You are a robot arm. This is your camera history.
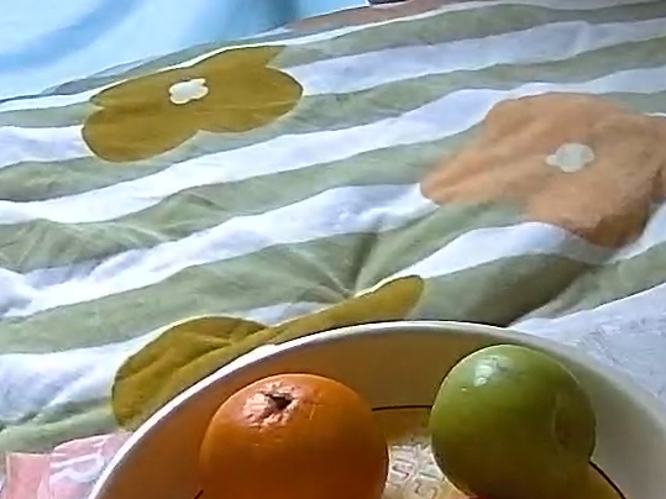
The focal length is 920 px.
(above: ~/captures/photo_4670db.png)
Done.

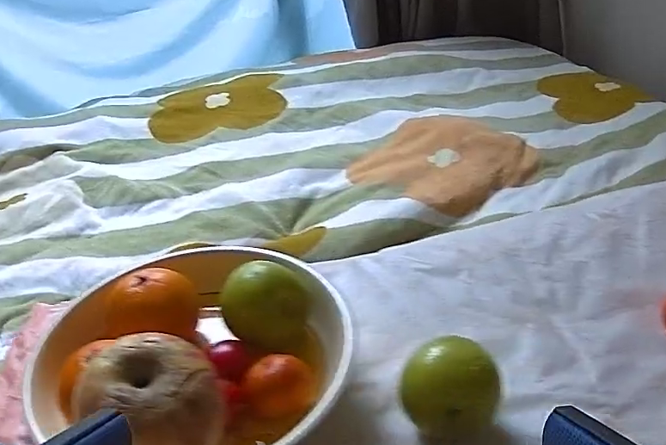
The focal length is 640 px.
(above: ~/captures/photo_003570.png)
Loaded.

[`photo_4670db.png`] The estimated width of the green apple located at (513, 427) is 54 mm.
